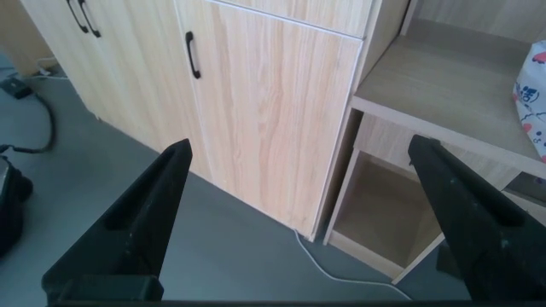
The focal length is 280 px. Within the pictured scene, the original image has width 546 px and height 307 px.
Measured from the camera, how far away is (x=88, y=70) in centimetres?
104.2

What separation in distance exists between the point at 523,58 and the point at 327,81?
0.47 meters

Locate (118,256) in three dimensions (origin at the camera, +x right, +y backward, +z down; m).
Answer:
(-0.041, -0.073, 0.025)

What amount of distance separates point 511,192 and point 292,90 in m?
0.45

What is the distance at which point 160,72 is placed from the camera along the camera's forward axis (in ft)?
2.64

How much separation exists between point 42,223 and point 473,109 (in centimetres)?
139.0

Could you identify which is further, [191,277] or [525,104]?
[191,277]

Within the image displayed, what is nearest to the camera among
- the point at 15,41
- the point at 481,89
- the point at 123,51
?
the point at 481,89

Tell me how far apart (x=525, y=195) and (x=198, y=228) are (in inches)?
36.78

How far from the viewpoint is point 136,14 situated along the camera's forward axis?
2.301 feet

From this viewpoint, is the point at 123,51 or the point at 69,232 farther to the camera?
the point at 69,232

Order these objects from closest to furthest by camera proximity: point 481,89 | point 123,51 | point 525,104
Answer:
point 525,104 → point 481,89 → point 123,51

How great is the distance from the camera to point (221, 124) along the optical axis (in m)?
0.81

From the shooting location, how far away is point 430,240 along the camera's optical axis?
734 mm

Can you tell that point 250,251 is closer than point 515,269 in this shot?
No

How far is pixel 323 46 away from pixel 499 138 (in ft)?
1.10

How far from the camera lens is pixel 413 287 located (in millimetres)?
934

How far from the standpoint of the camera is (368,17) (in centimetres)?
43.9

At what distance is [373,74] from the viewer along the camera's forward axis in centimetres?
58.3

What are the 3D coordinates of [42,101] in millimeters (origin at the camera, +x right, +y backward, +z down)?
(-1206, -1452, -313)

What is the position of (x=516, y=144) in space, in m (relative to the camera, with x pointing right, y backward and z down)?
(0.397, -0.463, -0.029)

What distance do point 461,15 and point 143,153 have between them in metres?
1.23

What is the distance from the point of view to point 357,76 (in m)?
0.52
